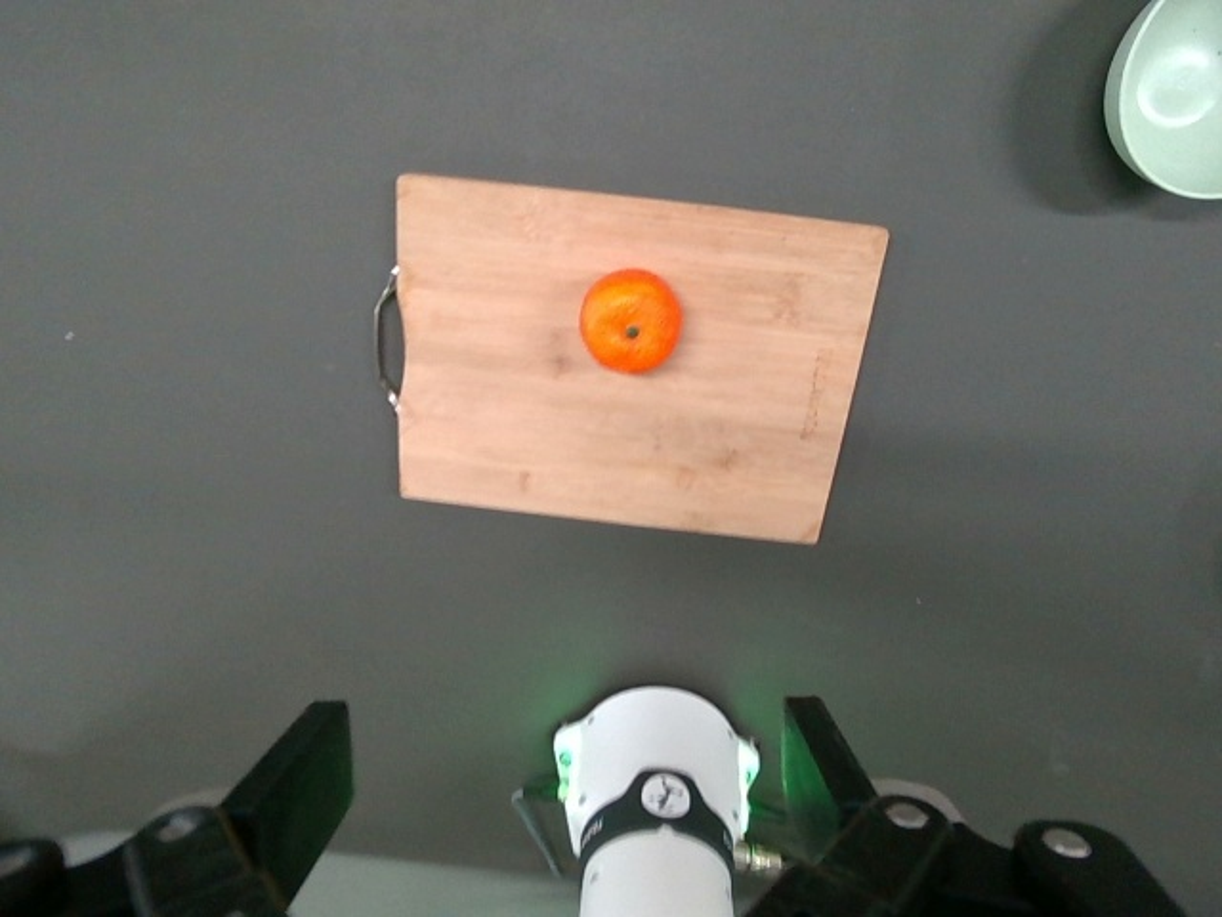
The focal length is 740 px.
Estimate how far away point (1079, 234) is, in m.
0.50
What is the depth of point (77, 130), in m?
0.50
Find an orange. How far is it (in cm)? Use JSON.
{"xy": [631, 321], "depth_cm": 46.3}
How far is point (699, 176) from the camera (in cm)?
49.4
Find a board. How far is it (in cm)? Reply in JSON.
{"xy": [518, 411], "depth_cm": 55.0}
